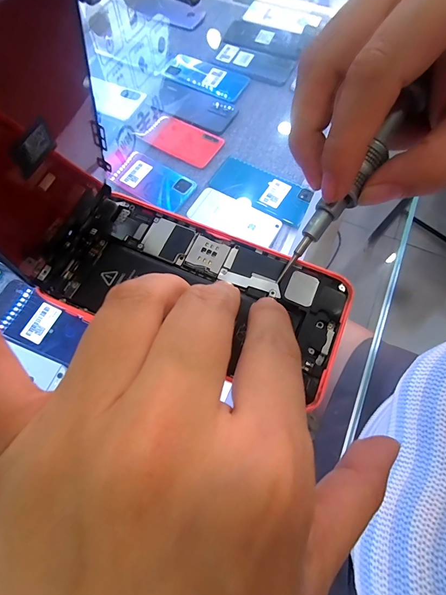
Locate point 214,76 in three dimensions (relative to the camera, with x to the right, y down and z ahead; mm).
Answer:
(-16, -418, 602)

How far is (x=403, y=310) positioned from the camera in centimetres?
113.6

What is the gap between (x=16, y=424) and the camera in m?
0.07

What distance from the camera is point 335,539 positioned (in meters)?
0.09

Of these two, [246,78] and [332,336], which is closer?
[332,336]

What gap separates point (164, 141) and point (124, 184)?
0.11m

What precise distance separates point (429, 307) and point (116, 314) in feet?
4.25

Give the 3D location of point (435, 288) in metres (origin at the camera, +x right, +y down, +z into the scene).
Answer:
(0.773, -0.031, 1.147)

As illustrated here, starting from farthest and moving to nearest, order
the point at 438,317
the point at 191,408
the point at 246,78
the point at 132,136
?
1. the point at 438,317
2. the point at 246,78
3. the point at 132,136
4. the point at 191,408

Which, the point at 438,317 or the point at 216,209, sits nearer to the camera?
the point at 216,209

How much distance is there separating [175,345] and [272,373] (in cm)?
2.5

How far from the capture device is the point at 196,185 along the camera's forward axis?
1.649ft

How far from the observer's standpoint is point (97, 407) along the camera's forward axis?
64 millimetres

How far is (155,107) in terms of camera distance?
569 mm

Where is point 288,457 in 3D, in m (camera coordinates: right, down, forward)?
(0.012, 0.029, 0.058)

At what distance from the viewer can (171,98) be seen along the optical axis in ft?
1.89

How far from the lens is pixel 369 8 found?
106 mm

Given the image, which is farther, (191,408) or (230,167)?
(230,167)

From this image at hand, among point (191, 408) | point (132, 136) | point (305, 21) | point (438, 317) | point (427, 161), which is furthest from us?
point (438, 317)

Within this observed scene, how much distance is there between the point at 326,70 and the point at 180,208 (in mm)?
396

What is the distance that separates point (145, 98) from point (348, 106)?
0.59 meters

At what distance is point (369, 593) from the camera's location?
17.3 centimetres
